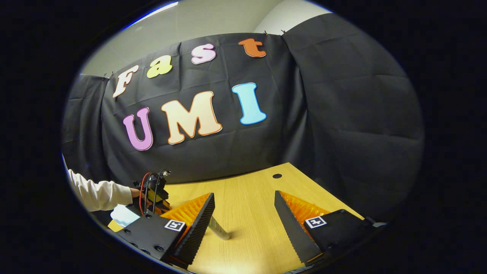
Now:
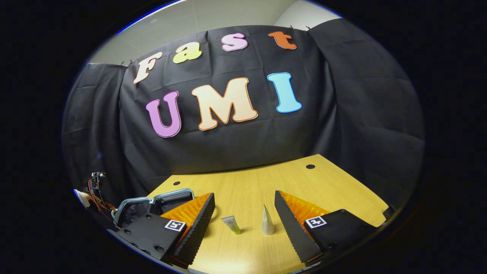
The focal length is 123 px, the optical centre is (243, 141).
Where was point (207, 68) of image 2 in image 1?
[176, 83]
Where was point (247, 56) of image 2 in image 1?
[214, 69]
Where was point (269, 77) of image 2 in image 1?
[234, 88]
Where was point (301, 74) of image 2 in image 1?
[267, 83]
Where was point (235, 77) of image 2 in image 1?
[201, 91]
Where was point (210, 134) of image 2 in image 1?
[179, 147]
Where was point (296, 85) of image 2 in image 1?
[261, 95]
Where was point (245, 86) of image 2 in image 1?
[210, 100]
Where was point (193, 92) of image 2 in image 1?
[162, 107]
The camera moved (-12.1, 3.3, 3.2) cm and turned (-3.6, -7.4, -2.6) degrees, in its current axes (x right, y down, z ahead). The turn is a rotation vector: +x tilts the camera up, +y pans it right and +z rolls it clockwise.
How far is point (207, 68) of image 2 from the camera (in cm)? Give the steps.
In image 1: (176, 83)
Lens distortion: too large to triangulate
Depth: about 69.9 cm
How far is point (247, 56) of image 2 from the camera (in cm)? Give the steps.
In image 1: (214, 69)
Lens distortion: too large to triangulate
Depth: about 69.6 cm
